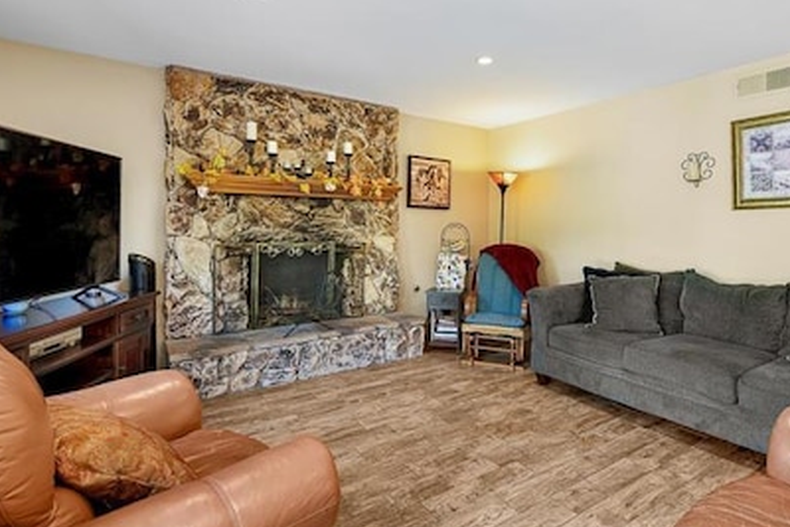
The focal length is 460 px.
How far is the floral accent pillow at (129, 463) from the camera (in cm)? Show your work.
Edge pixels: (48, 408), (193, 477)
Actual span ≈ 37.3 cm
Span in pixels = √((193 − 48)² + (477 − 408)²) = 161 px
Distance from the camera = focal length × actual span / span in pixels = 460 × 37.3 / 161 = 106.6 cm
